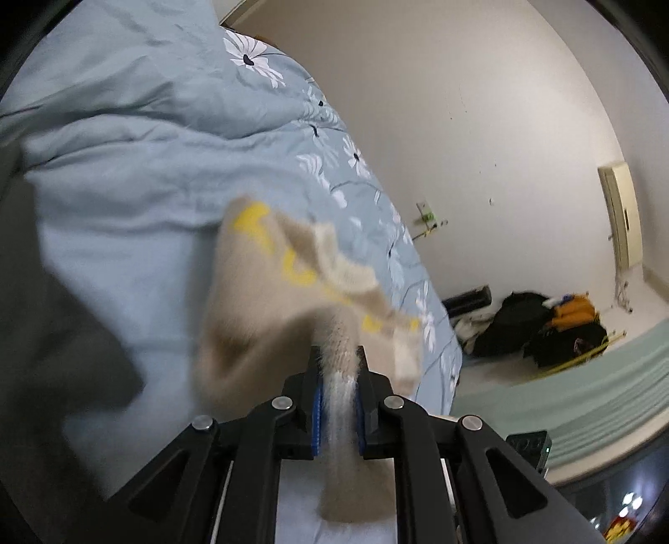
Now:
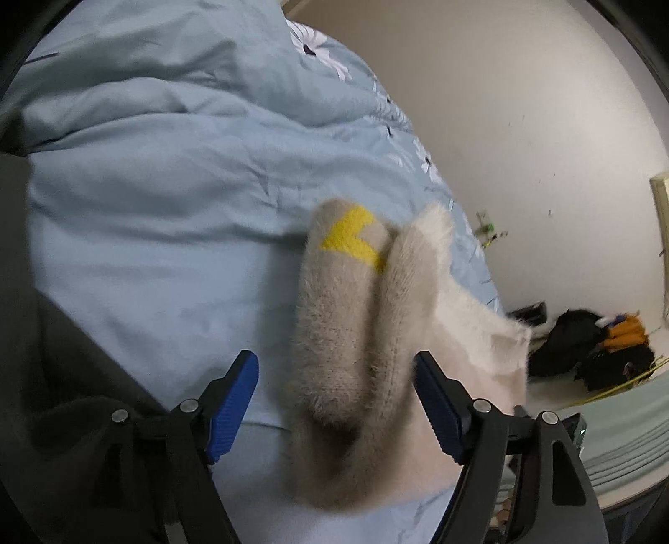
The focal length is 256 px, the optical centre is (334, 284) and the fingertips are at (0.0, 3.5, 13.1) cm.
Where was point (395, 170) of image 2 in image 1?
[295, 172]
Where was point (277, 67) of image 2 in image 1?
[207, 96]
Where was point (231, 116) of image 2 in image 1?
[167, 140]
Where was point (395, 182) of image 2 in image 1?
[294, 181]
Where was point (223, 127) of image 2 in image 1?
[160, 150]
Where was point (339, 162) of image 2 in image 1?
[243, 170]
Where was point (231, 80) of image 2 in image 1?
[169, 112]
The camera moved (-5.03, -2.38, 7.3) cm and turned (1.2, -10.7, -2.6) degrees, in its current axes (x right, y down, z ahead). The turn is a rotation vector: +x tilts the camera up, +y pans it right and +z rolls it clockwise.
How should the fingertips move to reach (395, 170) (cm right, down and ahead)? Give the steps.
In image 1: (295, 172)
Lens distortion: too large to triangulate
Depth ≈ 22.4 cm
Right of the camera ≈ 5.8 cm
Down from the camera ≈ -10.9 cm
Offset = (right, down, depth) - fingertips = (5.8, -10.9, 22.4) - (0.0, 3.5, 13.1) = (5.8, -14.4, 9.3) cm
Would the fingertips close on that exact spot? no
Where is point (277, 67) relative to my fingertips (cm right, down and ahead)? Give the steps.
In image 1: (207, 96)
Lens distortion: too large to triangulate
Depth ≈ 18.3 cm
Right of the camera ≈ -5.7 cm
Down from the camera ≈ -21.7 cm
Offset = (right, down, depth) - fingertips = (-5.7, -21.7, 18.3) - (0.0, 3.5, 13.1) = (-5.7, -25.2, 5.2) cm
Would the fingertips close on that exact spot? no
